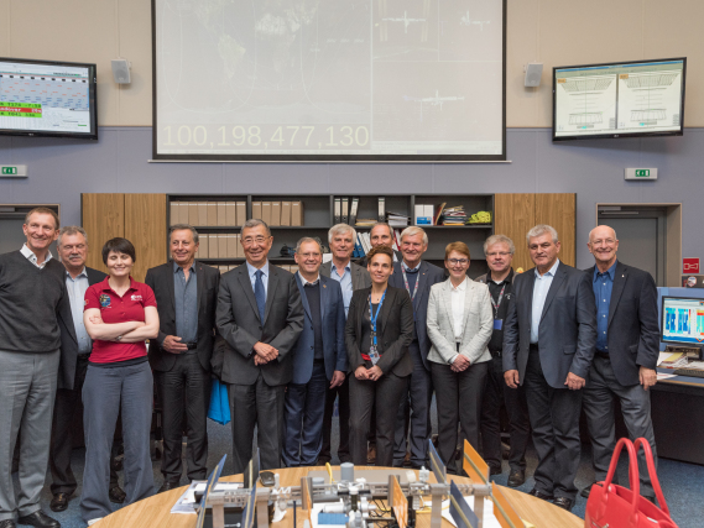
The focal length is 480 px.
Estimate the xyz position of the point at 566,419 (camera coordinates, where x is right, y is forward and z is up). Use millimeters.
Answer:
(1324, 2992, -965)

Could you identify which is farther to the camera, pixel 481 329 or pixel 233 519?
pixel 481 329

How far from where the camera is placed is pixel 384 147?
5.77 metres

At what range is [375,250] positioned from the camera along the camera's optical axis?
10.3 ft

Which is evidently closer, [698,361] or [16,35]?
[698,361]

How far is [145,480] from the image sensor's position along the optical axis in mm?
2699

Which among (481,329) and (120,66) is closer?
(481,329)

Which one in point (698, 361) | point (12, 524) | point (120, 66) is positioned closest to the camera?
point (12, 524)

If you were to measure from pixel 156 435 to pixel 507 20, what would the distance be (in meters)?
5.82

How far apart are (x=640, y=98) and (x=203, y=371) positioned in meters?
5.39

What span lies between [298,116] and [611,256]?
3904mm

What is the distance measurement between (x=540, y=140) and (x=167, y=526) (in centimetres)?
566

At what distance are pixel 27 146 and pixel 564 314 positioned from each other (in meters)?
6.02

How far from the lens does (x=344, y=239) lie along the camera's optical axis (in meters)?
3.40

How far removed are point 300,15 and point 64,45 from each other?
2787 millimetres

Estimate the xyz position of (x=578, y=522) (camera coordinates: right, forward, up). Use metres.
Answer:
(0.74, 1.58, -0.85)

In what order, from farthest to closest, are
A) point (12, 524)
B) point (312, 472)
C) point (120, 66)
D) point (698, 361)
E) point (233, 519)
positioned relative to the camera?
point (120, 66), point (698, 361), point (12, 524), point (312, 472), point (233, 519)

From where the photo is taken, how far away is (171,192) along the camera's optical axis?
18.8ft

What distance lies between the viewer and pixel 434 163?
581cm

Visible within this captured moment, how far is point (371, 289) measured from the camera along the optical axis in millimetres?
3157

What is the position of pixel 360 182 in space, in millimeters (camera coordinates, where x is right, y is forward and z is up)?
(104, 5805, 983)

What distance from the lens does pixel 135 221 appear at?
5.45 meters

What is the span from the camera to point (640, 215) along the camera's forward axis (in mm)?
6132
